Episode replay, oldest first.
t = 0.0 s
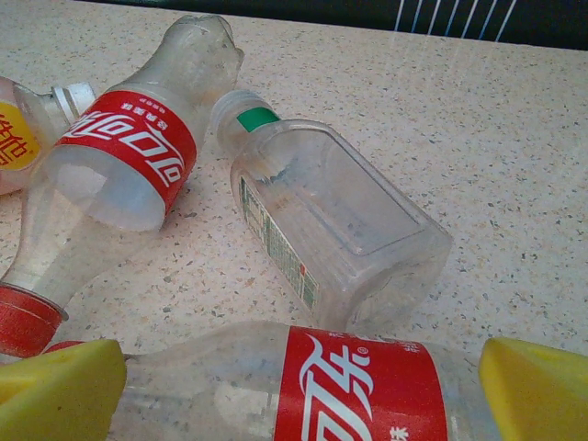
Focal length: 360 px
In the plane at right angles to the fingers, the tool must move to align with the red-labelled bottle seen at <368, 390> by 2 cm right and 1 cm down.
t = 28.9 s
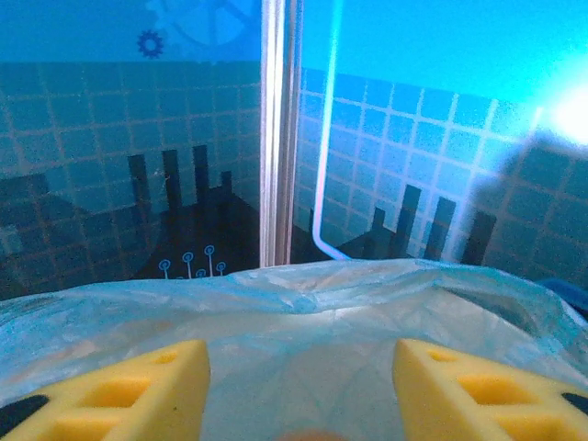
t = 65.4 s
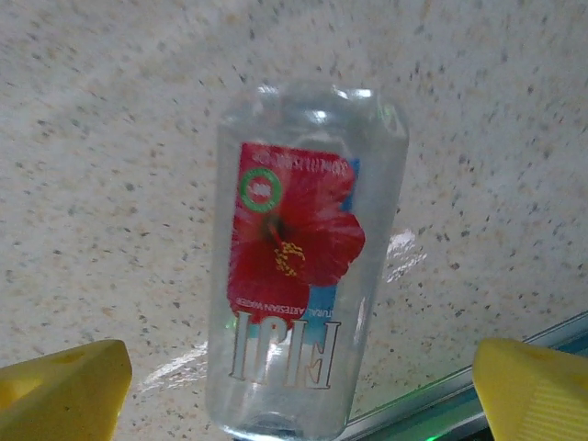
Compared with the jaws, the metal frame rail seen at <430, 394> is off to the right.
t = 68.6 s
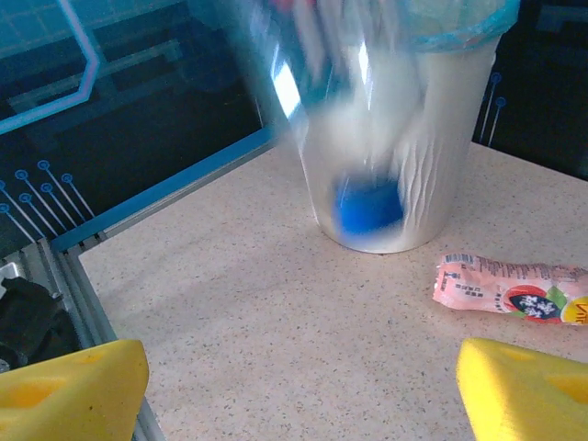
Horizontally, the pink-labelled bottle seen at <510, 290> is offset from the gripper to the right.
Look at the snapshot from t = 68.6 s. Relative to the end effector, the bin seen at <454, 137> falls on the right.
